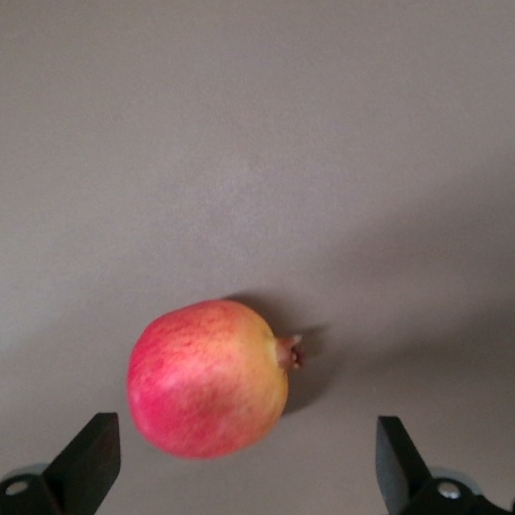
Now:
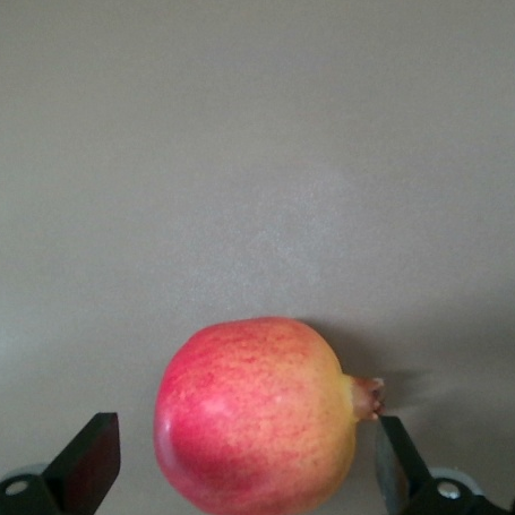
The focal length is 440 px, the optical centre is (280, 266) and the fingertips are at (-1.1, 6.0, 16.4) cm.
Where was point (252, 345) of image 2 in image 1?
[189, 331]
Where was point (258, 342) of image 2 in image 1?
[194, 328]
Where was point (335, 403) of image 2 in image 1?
[260, 362]
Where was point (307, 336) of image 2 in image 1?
[233, 315]
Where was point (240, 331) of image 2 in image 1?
[181, 319]
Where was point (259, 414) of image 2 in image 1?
[200, 383]
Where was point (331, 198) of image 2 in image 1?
[244, 190]
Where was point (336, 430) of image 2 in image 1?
[263, 382]
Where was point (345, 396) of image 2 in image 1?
[270, 355]
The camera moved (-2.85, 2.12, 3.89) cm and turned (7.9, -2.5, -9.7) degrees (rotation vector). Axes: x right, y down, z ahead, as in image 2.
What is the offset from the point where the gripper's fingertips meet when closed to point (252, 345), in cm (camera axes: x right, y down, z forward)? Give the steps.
In image 1: (189, 331)
Lens distortion: small
With the camera's turn undone = (189, 331) rotated by (-7.9, 2.5, 9.7) degrees = (192, 378)
Disparity in x = 192 - 252 = -60 px
Pixels from centre = 192 - 280 = -88 px
Depth = (focal length * move right - pixels from centre * move ahead) / disparity = (440 * (-2.85) - (-88) * 3.89) / (-60) = (-1254 - (-342.32)) / (-60) = -911.68 / (-60) = 15.2 cm
Right of the camera = (x - centre x) * depth / focal length = (252 - 280) * 15.2 / 440 = -1.0 cm
Down from the camera = (y - centre y) * depth / focal length = (345 - 266) * 15.2 / 440 = 2.7 cm
From the fingertips = (right, down, depth) - fingertips = (-1.0, 2.7, 15.2) - (-1.1, 6.0, 16.4) = (0.1, -3.3, -1.2) cm
Is that point where the fingertips would close? no
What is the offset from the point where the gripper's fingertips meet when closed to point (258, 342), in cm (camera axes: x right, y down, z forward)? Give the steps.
In image 1: (194, 328)
Lens distortion: small
With the camera's turn undone = (194, 328) rotated by (-7.9, 2.5, 9.7) degrees = (197, 376)
Disparity in x = 197 - 258 = -61 px
Pixels from centre = 197 - 280 = -83 px
Depth = (focal length * move right - pixels from centre * move ahead) / disparity = (440 * (-2.85) - (-83) * 3.89) / (-61) = (-1254 - (-322.87)) / (-61) = -931.13 / (-61) = 15.3 cm
Right of the camera = (x - centre x) * depth / focal length = (258 - 280) * 15.3 / 440 = -0.8 cm
Down from the camera = (y - centre y) * depth / focal length = (342 - 266) * 15.3 / 440 = 2.6 cm
From the fingertips = (right, down, depth) - fingertips = (-0.8, 2.6, 15.3) - (-1.1, 6.0, 16.4) = (0.3, -3.4, -1.1) cm
Is that point where the fingertips would close? no
